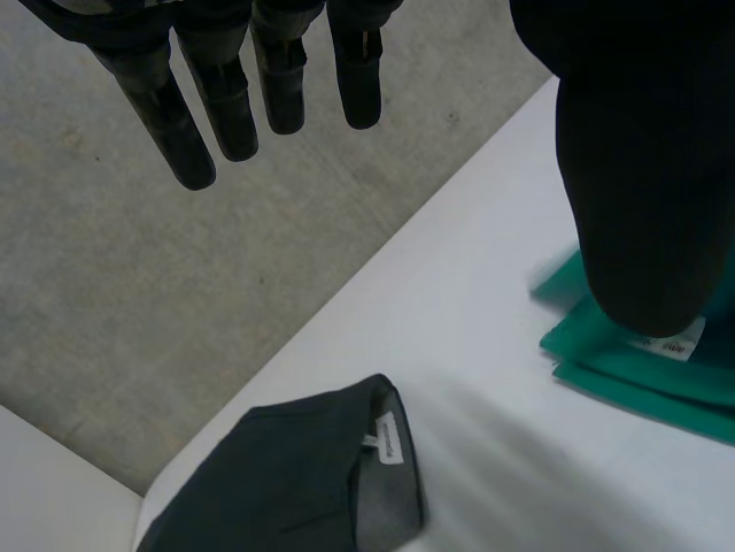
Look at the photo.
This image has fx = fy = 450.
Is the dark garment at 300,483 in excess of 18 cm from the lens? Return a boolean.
True
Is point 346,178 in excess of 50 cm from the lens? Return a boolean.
True
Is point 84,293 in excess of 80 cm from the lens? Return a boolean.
False
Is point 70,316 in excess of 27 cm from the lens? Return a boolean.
True
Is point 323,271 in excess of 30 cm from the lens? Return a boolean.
True
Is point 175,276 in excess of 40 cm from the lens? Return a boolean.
True
